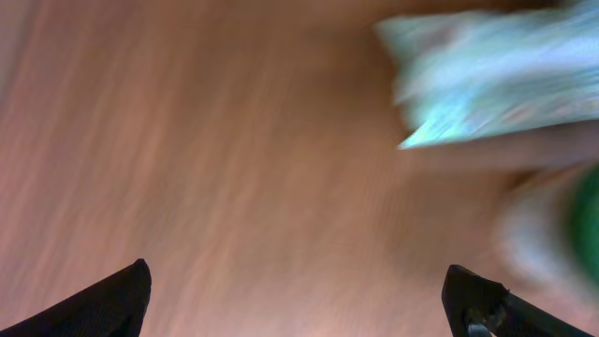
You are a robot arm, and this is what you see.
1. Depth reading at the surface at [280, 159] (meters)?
Its depth is about 0.220 m.
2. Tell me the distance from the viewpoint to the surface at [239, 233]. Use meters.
It's roughly 0.221 m from the lens.
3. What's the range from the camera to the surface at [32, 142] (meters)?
Around 0.287 m.
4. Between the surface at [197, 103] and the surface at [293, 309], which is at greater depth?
the surface at [197, 103]
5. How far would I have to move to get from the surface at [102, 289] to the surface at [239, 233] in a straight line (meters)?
Just about 0.149 m.
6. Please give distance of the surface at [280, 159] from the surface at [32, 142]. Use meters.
I'd say 0.250 m.
